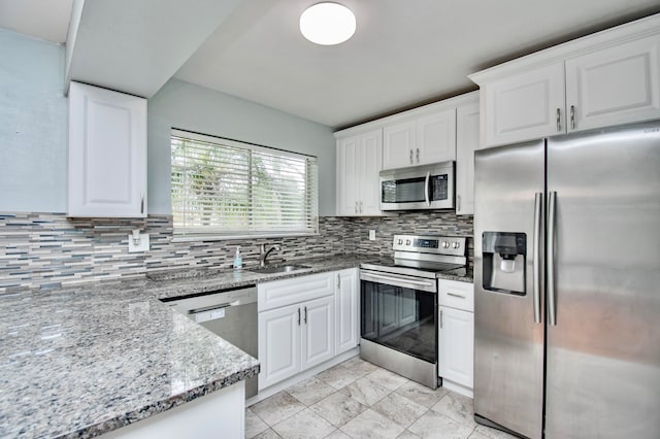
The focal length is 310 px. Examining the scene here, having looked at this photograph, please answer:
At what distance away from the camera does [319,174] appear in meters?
3.49

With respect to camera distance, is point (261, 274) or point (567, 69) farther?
point (261, 274)

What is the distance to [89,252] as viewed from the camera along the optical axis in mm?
2008

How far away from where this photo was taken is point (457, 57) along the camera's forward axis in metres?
2.11

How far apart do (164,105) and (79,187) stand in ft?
2.97

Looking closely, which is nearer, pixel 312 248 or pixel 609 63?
pixel 609 63

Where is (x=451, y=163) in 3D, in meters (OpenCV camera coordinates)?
(1.01, -0.47, 2.62)

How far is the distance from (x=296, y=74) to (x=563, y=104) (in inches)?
68.6

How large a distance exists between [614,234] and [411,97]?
185cm

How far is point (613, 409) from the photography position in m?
1.53

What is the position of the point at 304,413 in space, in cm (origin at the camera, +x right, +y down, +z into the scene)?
(-17, 132, 214)

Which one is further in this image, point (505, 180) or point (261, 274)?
point (261, 274)

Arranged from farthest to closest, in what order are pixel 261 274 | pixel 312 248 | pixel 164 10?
pixel 312 248 → pixel 261 274 → pixel 164 10

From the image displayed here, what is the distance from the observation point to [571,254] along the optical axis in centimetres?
164

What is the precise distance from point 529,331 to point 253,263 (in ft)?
7.02

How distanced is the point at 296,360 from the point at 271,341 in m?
0.30

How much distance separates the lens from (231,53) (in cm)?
205

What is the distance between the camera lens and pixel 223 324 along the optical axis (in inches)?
80.0

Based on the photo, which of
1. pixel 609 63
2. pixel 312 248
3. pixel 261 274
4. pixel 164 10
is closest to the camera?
pixel 164 10

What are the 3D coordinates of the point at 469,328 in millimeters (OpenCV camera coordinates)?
(1000, 778, 2252)

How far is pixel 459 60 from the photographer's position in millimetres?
2146

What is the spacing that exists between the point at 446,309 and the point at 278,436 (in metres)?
1.42

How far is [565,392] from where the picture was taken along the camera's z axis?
1.67 metres
